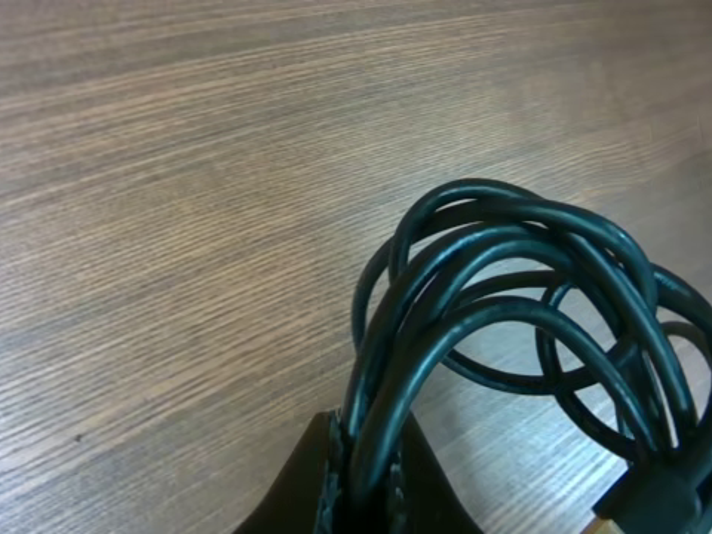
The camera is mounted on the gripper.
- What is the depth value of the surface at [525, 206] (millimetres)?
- 111mm
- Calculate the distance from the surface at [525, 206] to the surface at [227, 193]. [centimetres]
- 16.1cm
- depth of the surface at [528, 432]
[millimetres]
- 277mm
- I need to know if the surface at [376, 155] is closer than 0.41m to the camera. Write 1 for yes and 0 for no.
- 1
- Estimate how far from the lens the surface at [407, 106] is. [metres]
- 0.284m
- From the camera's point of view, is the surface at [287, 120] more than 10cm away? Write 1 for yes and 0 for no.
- 1
